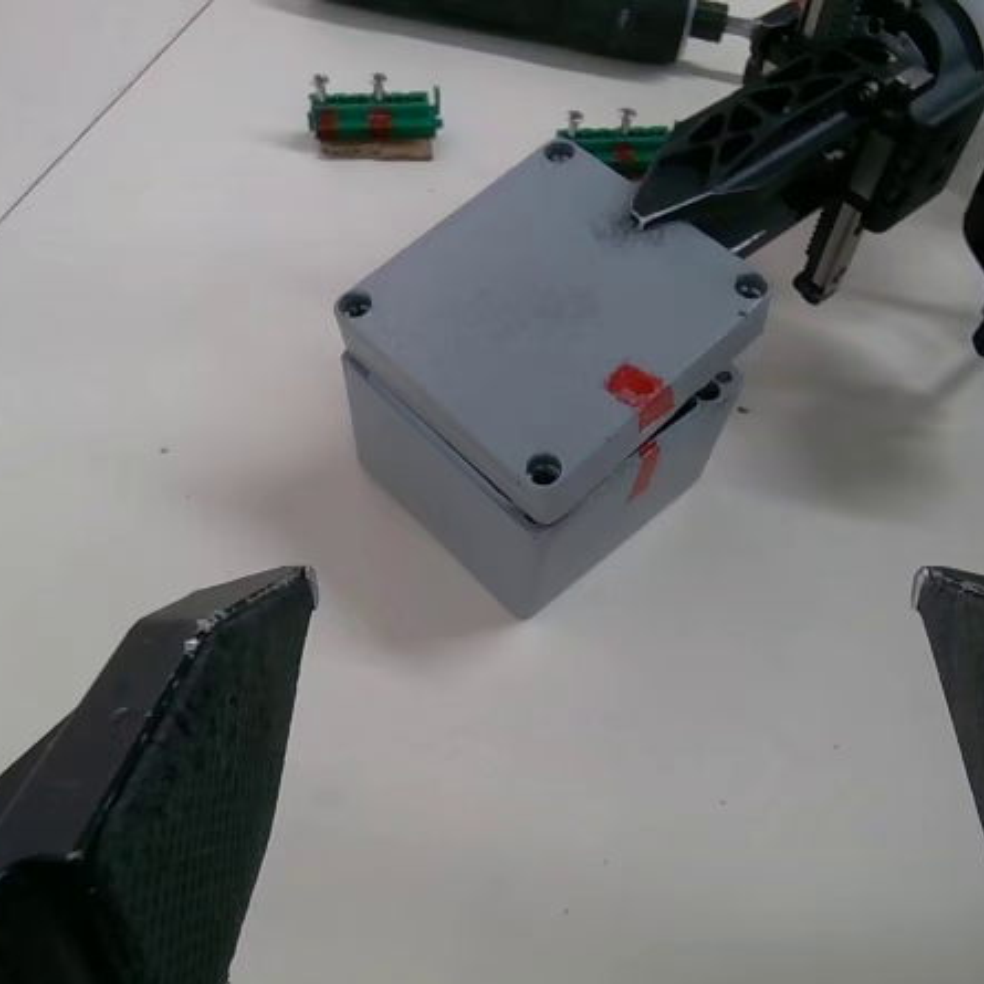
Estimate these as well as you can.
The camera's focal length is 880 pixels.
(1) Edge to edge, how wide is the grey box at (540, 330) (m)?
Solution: approximately 0.067 meters
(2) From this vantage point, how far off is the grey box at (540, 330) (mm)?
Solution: approximately 190 millimeters
